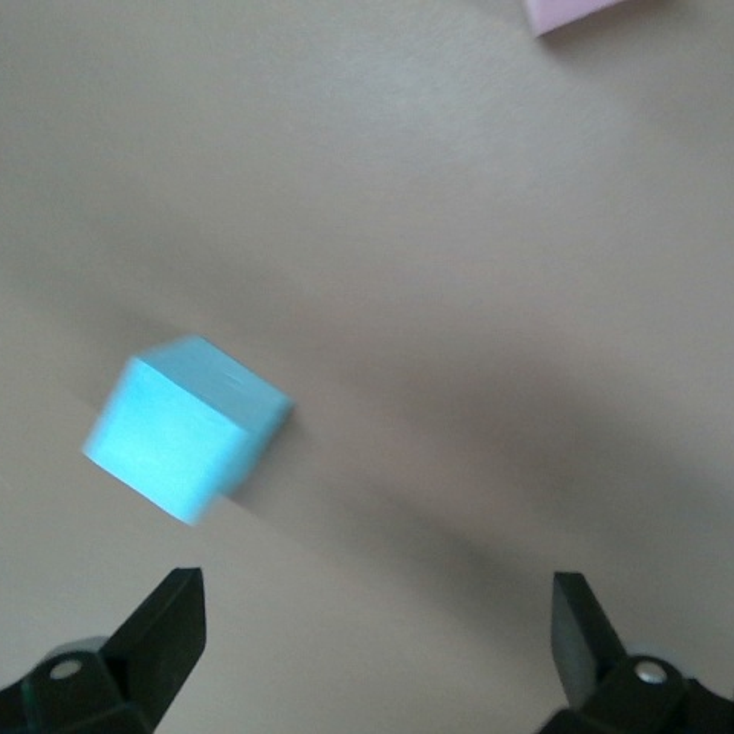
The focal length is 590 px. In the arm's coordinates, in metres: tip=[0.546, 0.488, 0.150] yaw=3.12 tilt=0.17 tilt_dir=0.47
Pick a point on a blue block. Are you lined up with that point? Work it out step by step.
Blue block: at (190, 419)
Going straight down, the gripper lands at: (444, 424)
Gap right in the picture ≈ -0.111 m
Gap up in the picture ≈ 0.016 m
Picture right, in the arm's axes = (cos(yaw), sin(yaw)) = (cos(3.12), sin(3.12)) = (-1.000, 0.022)
Picture up, in the arm's axes = (-sin(yaw), cos(yaw)) = (-0.022, -1.000)
Move = gap right × picture right + gap up × picture up = -0.111 × (-1.000, 0.022) + 0.016 × (-0.022, -1.000) = (0.111, -0.018) m
New position = tip + move = (0.546, 0.488) + (0.111, -0.018) = (0.657, 0.470) m
Distance to move = √(0.111² + (-0.018)²) = 0.112 m
Lined up (within 0.02 m)? 0.112 ≥ 0.02, so no
